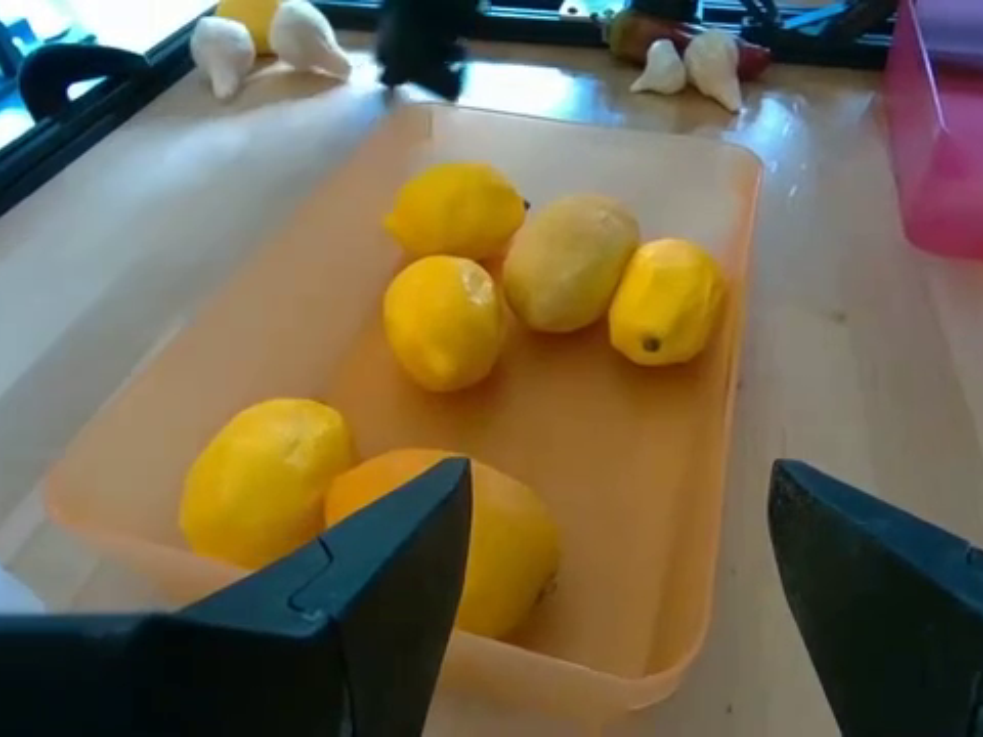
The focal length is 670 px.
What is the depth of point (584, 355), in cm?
30.6
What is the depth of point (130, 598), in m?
0.227
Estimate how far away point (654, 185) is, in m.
0.345
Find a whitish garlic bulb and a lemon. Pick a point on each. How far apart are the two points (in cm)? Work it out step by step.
Whitish garlic bulb: pixel (222, 50), depth ~ 49.2 cm
Lemon: pixel (455, 215), depth ~ 31.8 cm
Difference in the image plane ~ 26.4 cm
Depth difference = 49.2 - 31.8 = 17.4 cm
Total distance = sqrt(difference in the image plane**2 + depth difference**2) = sqrt(26.4**2 + 17.4**2) = 31.6 cm
